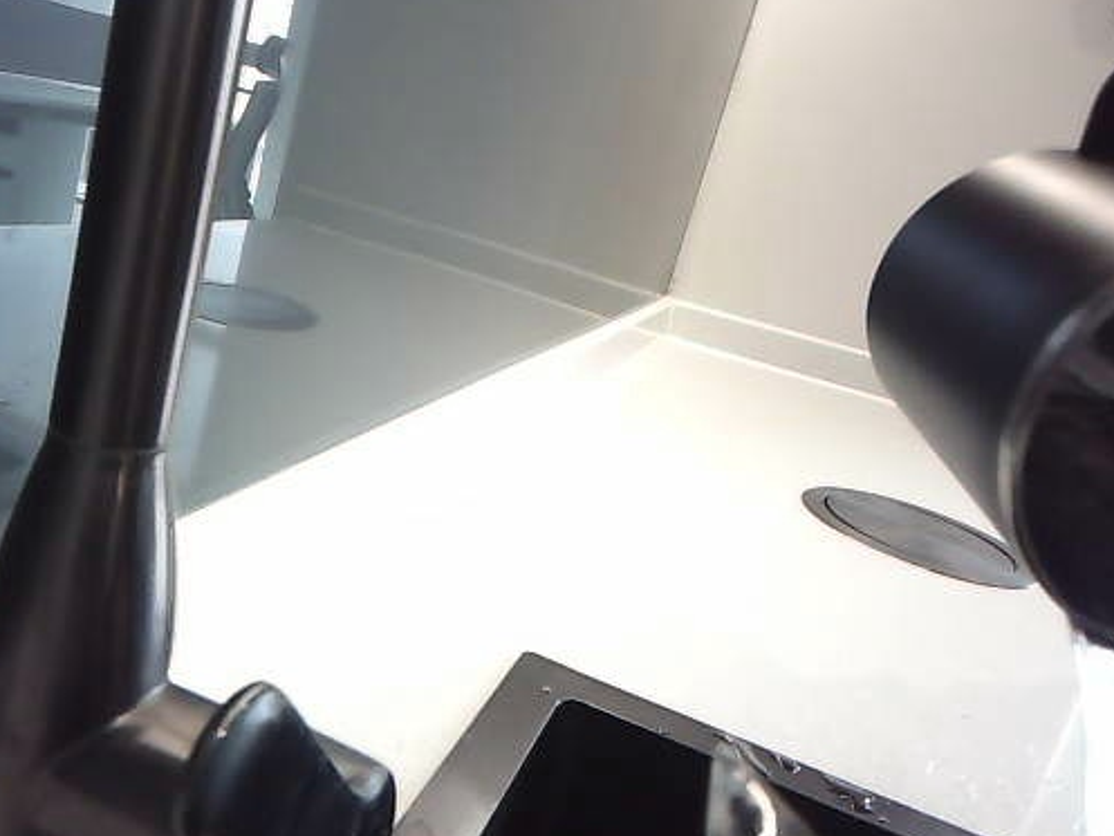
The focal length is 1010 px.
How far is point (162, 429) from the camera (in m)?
0.20
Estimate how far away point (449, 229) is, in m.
0.60
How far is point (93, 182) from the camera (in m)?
0.19
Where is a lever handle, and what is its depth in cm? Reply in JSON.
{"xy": [229, 796], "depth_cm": 16.9}
